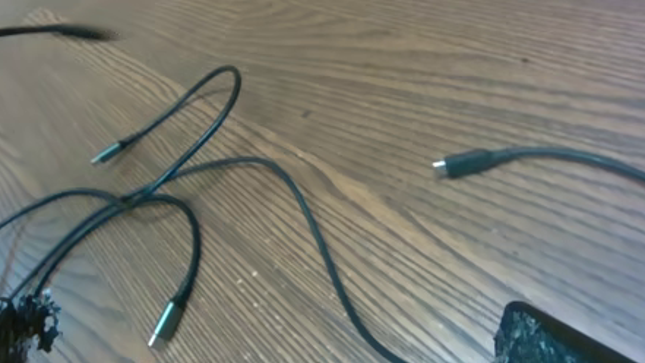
closest between the surface at (9, 144) and the surface at (538, 19) = surface at (538, 19)
closest between the surface at (225, 56) and the surface at (145, 289) = surface at (145, 289)
closest between the surface at (405, 97) and the surface at (553, 261) = surface at (553, 261)
depth reading for the surface at (519, 207) (millimeters) = 259
